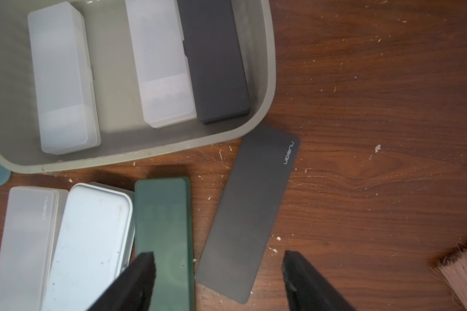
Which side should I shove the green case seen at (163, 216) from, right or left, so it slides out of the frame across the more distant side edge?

Left

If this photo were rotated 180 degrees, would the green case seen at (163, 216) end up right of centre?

Yes

